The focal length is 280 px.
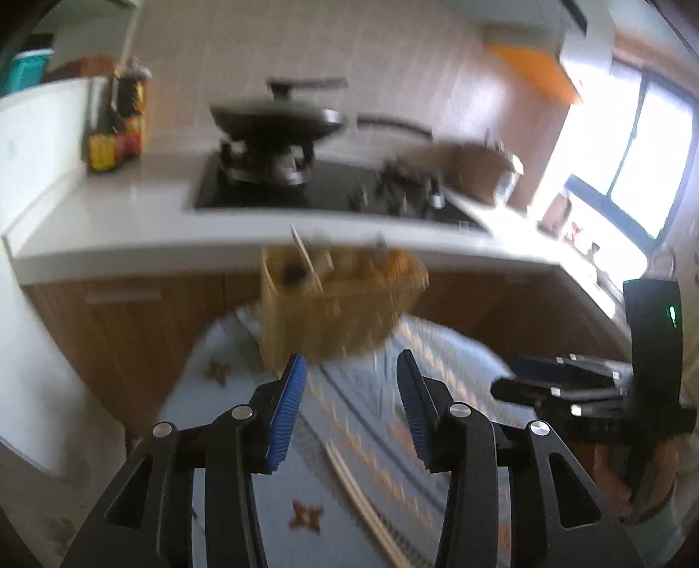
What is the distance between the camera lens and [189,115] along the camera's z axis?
2.000 ft

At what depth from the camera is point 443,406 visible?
0.078 m

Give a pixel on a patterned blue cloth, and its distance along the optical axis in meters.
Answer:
(362, 443), 0.286 meters

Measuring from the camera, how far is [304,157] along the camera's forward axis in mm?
610

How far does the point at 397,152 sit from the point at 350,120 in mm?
237

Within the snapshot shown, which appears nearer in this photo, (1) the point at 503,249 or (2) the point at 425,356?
(2) the point at 425,356

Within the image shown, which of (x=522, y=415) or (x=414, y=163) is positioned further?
(x=414, y=163)

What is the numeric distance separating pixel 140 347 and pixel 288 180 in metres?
0.451

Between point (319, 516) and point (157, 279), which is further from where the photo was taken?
point (157, 279)

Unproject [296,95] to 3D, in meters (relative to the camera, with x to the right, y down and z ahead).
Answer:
(-0.168, -0.590, 0.705)

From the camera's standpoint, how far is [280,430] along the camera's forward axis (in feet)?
0.250

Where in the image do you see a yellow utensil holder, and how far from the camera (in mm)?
(339,304), 284 mm

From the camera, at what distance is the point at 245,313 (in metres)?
0.412

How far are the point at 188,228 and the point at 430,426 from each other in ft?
1.243

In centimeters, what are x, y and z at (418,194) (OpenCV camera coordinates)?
(19.1, -25.1, 72.7)

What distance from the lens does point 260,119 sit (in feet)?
1.342

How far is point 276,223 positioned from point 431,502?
1.426ft

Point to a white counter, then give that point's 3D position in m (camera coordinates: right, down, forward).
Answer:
(129, 210), at (-0.355, -0.123, 0.329)

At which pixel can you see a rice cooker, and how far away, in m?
[478, 170], 0.924 m

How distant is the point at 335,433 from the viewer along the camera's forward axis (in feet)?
0.945

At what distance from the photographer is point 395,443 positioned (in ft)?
0.964
